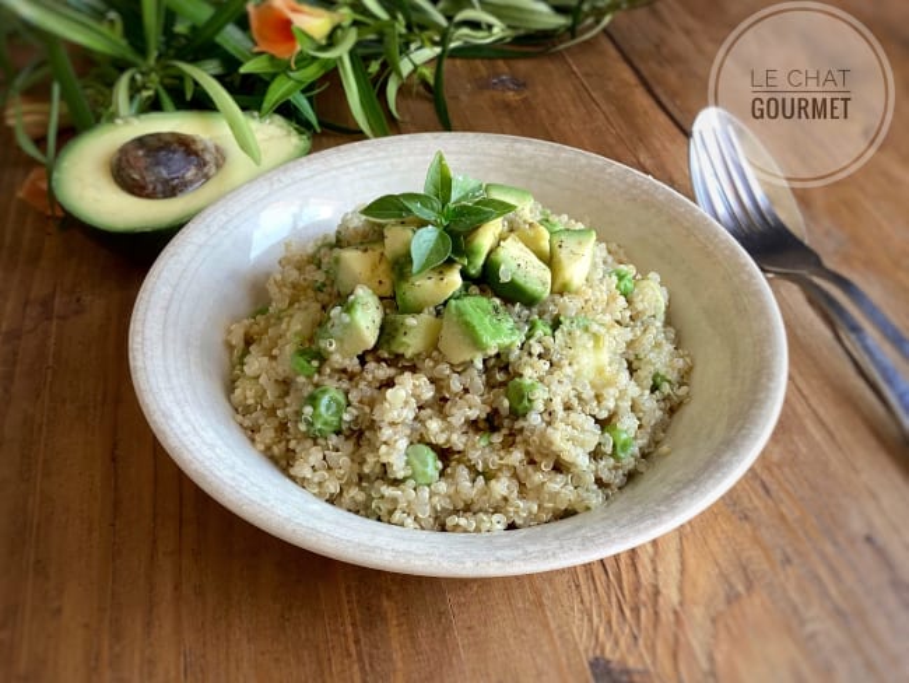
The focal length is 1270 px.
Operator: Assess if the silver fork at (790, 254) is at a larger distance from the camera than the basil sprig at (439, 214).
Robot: yes
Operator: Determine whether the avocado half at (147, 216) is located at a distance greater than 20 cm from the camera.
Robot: yes
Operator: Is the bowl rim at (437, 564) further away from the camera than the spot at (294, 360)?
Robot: no
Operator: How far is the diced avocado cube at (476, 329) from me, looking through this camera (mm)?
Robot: 378 mm from the camera.
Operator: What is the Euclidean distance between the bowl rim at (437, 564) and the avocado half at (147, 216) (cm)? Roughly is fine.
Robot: Looks like 21 cm.
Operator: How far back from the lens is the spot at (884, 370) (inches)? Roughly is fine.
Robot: Close to 17 in.
